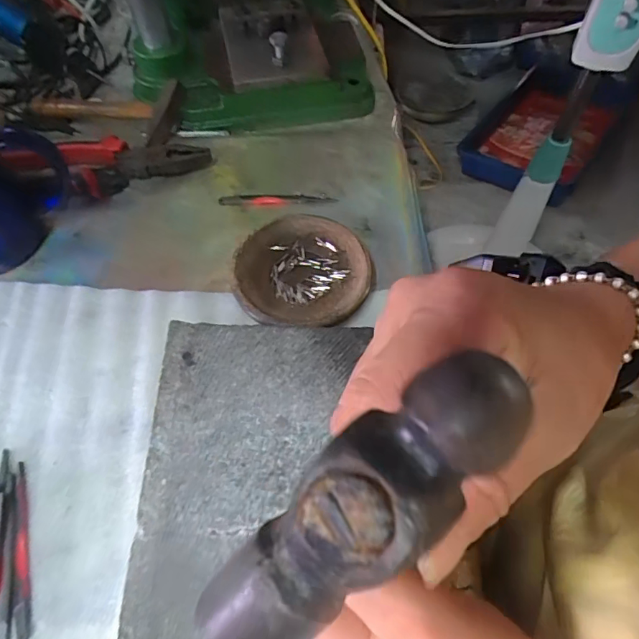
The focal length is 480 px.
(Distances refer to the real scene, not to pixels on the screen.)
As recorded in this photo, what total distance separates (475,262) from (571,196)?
3.494ft

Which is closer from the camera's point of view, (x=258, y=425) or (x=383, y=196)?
(x=258, y=425)

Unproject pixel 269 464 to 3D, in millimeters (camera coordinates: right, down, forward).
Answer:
(-27, 80, 262)

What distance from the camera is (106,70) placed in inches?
23.38

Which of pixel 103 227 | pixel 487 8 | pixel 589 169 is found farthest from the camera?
pixel 487 8

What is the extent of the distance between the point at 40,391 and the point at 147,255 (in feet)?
0.453

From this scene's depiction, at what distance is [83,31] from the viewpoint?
613 mm

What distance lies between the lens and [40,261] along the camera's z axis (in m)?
0.414

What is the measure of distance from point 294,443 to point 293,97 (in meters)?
0.381

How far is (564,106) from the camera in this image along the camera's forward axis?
1.355m

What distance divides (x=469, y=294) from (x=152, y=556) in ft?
0.678

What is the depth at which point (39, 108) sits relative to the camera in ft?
1.712

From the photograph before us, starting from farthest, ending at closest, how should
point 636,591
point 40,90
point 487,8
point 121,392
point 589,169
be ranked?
point 487,8 > point 589,169 > point 40,90 > point 121,392 > point 636,591

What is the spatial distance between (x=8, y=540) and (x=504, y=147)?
51.97 inches

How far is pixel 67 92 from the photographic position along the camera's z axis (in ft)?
1.777

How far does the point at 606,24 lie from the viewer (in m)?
0.523

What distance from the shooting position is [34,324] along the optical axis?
1.236 ft

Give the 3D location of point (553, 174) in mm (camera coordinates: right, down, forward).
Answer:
(347, -215, 708)

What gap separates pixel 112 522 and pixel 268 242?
237 mm

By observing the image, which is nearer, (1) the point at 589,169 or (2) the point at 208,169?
(2) the point at 208,169

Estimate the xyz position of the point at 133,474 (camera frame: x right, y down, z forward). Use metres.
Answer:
(-0.123, 0.102, 0.315)

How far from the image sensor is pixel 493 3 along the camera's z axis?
1.355 meters

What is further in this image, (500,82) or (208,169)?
(500,82)
